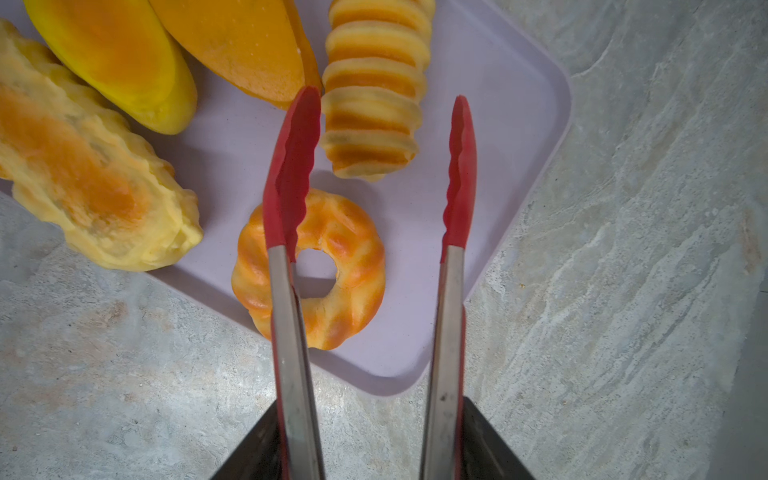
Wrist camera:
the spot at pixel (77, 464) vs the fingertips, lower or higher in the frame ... Lower
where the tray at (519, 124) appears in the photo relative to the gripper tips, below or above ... Above
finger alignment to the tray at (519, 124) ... Right: 117 millimetres, then up: 81 millimetres
